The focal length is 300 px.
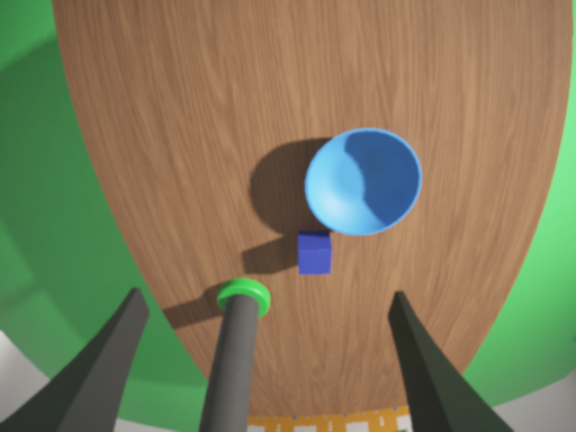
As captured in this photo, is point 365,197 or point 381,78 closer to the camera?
point 381,78

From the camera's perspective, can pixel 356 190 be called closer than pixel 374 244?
Yes

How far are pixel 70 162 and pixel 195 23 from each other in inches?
60.06

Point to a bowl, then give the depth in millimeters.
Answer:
(363, 181), 379 millimeters

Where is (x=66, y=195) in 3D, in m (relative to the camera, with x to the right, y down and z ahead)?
(-1.319, -0.124, 1.449)

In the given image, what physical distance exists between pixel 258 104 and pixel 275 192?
0.120 m

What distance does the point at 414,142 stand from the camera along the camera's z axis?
1.150 feet

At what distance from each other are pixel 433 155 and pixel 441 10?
7.40 inches

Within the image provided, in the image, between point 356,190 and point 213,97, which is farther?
point 356,190

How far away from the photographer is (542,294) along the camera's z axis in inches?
72.25

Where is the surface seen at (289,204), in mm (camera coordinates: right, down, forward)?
(2, -16, 405)

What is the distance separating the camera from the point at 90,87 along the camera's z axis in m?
0.315

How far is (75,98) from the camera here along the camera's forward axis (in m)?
0.321

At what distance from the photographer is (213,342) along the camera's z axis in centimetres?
59.6

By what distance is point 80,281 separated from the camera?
1.855m

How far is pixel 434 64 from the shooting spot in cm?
29.5

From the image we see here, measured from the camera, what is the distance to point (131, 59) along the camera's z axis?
0.299 m

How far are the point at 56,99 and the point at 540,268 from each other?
10.805 feet

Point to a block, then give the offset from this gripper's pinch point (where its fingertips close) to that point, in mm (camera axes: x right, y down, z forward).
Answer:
[314,252], offset (44, 15, 285)
